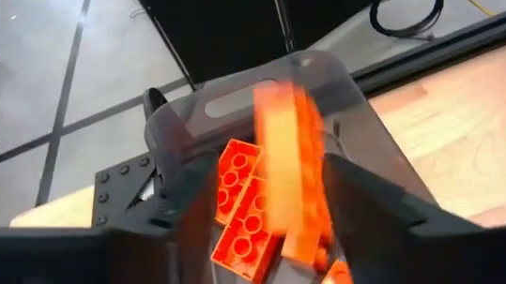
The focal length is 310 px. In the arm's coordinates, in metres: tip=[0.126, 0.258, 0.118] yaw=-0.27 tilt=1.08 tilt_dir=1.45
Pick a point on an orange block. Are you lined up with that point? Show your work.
Orange block: pixel (244, 250)
Where the gripper would land if it went straight down: (313, 265)
Error right in the image ≈ -0.041 m
Error up in the image ≈ 0.006 m
Image right, in the arm's axes = (cos(yaw), sin(yaw)) = (cos(-0.27), sin(-0.27)) = (0.964, -0.267)
Image up, in the arm's axes = (-sin(yaw), cos(yaw)) = (0.267, 0.964)
Move = error right × image right + error up × image up = -0.041 × (0.964, -0.267) + 0.006 × (0.267, 0.964) = (-0.038, 0.017) m
Goal = tip + move = (0.126, 0.258) + (-0.038, 0.017) = (0.088, 0.275) m
Length of the move = √((-0.038)² + 0.017²) = 0.042 m
Lined up (within 0.02 m)? 0.042 ≥ 0.02, so no
